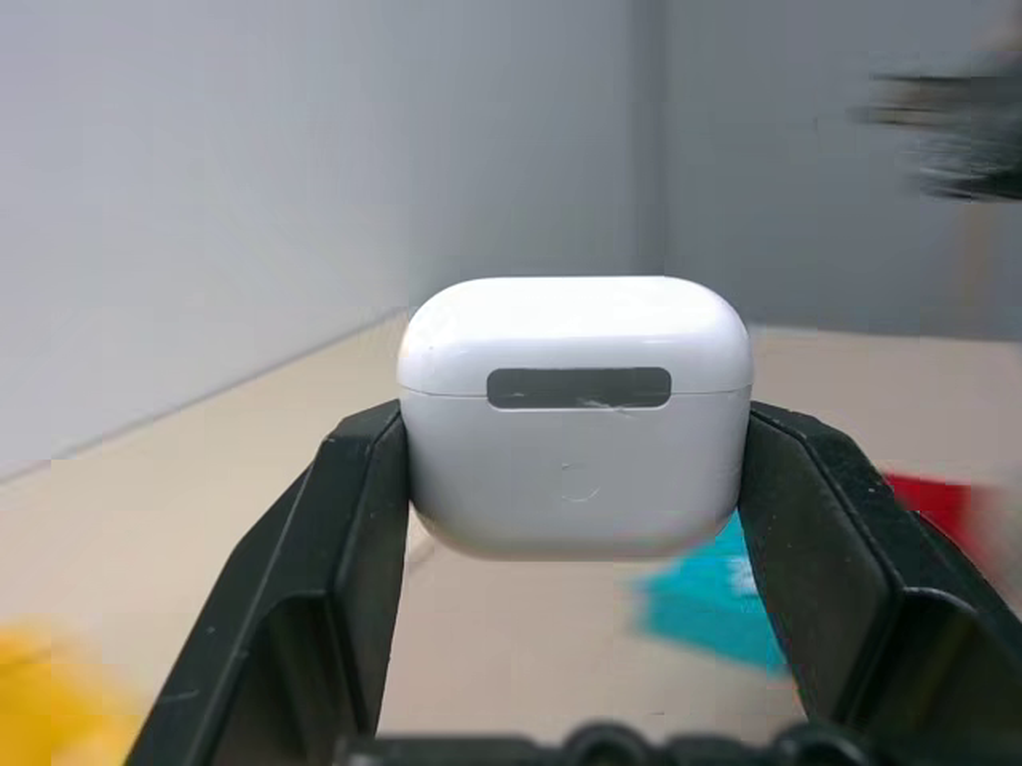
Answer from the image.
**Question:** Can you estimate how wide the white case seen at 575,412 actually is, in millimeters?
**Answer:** Approximately 46 mm.

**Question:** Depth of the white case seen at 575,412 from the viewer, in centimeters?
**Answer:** Approximately 8.3 cm.

